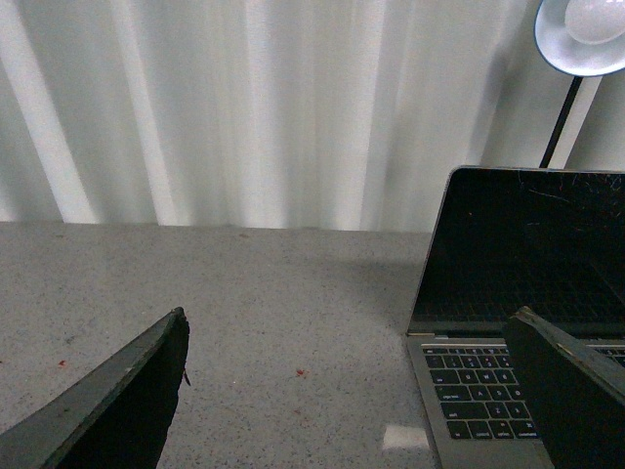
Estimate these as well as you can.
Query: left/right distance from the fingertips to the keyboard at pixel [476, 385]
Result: right 0.152 meters
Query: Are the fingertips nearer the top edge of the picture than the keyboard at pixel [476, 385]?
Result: yes
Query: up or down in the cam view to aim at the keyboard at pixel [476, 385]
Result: down
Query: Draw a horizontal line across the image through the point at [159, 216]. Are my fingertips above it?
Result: no
